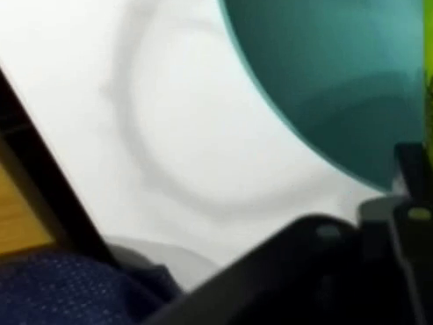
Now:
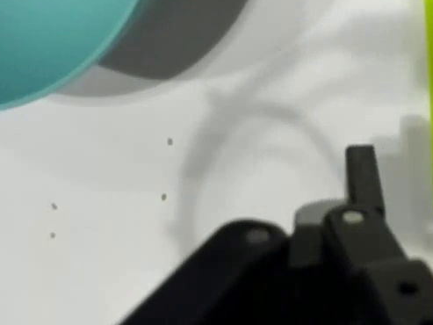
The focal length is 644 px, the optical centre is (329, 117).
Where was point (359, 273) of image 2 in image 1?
on the gripper
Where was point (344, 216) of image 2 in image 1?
on the gripper
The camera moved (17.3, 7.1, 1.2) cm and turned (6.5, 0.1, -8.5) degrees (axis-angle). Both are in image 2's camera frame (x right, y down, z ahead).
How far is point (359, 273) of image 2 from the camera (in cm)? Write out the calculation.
Match in image 1: it moves with the camera, so can't triangulate
Depth: about 10.2 cm
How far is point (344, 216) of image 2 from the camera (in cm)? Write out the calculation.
Match in image 1: it moves with the camera, so can't triangulate
Depth: about 12.6 cm
